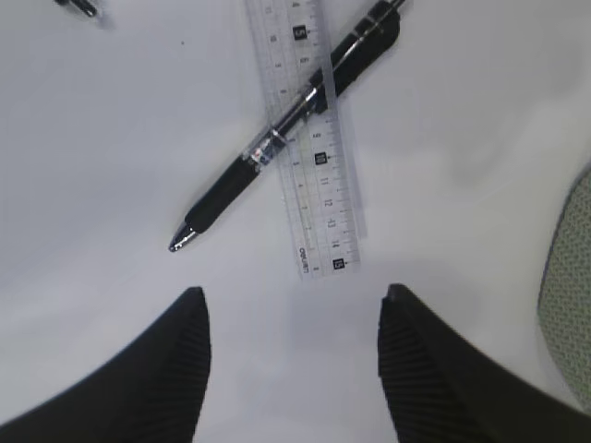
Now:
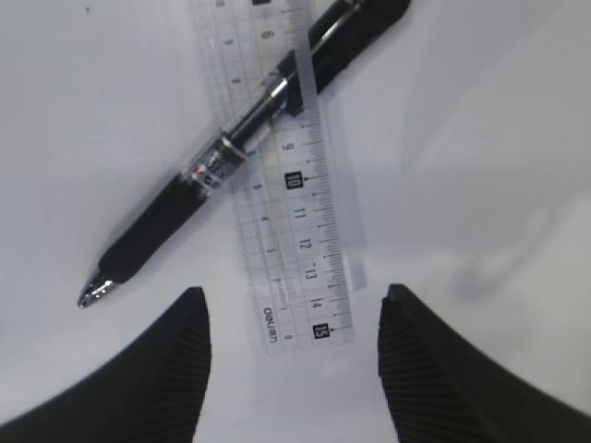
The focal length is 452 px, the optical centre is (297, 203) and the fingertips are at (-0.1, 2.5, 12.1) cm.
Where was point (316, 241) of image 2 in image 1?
[335, 201]
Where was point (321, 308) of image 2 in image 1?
[339, 248]
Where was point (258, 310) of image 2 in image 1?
[295, 250]
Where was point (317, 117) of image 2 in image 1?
[336, 115]
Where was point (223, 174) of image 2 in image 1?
[272, 155]
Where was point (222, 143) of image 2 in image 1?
[272, 134]
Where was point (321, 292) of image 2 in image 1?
[339, 236]
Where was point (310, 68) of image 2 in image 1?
[332, 81]
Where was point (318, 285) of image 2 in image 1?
[336, 231]
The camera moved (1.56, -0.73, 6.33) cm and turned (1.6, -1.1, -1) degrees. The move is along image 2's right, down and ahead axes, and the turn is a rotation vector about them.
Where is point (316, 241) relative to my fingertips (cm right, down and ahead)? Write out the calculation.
Match in image 1: (335, 201)
Lens distortion: small
Without the rotation = (335, 201) rotated by (-1.6, 1.1, 1) degrees = (344, 214)
Disparity in x = 344 − 316 = 28 px
Pixels from centre = 344 − 297 = 47 px
Depth = (focal length × move right − pixels from centre × move ahead) ÷ disparity = (452 × 1.56 − 47 × 6.33) ÷ 28 = (705.12 − 297.51) ÷ 28 = 407.61 ÷ 28 = 14.6 cm
Right of the camera = (x − centre x) × depth ÷ focal length = (316 − 297) × 14.6 ÷ 452 = 0.6 cm
Down from the camera = (y − centre y) × depth ÷ focal length = (241 − 203) × 14.6 ÷ 452 = 1.2 cm
Offset = (right, down, depth) − fingertips = (0.6, 1.2, 14.6) − (-0.1, 2.5, 12.1) = (0.7, -1.3, 2.5) cm
Between the fingers? no
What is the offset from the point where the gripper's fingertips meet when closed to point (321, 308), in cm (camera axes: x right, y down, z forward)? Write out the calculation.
Match in image 1: (339, 248)
Lens distortion: small
Without the rotation = (339, 248) rotated by (-1.6, 1.1, 1) degrees = (347, 262)
Disparity in y = 262 − 308 = -46 px
Pixels from centre = 262 − 203 = 59 px
Depth = (focal length × move down − pixels from centre × move ahead) ÷ disparity = (452 × (-0.73) − 59 × 6.33) ÷ (-46) = (-329.96 − 373.47) ÷ (-46) = -703.43 ÷ (-46) = 15.3 cm
Right of the camera = (x − centre x) × depth ÷ focal length = (321 − 297) × 15.3 ÷ 452 = 0.8 cm
Down from the camera = (y − centre y) × depth ÷ focal length = (308 − 203) × 15.3 ÷ 452 = 3.6 cm
Offset = (right, down, depth) − fingertips = (0.8, 3.6, 15.3) − (-0.1, 2.5, 12.1) = (0.9, 1.1, 3.2) cm
Between the fingers? no
